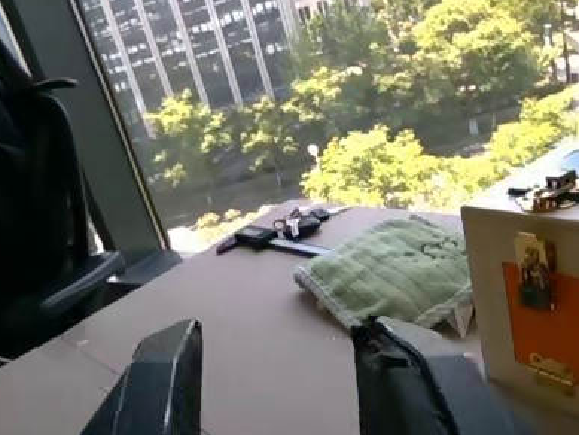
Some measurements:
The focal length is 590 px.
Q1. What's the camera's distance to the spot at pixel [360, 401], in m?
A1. 0.094 metres.

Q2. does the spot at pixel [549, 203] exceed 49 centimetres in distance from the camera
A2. No.

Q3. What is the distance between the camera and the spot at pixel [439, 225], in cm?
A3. 56.8 centimetres.

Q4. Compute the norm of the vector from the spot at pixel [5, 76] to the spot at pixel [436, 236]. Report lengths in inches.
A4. 29.6 inches.

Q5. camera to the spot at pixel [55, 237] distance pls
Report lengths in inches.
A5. 36.5 inches.

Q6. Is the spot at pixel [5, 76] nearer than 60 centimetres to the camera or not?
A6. No.

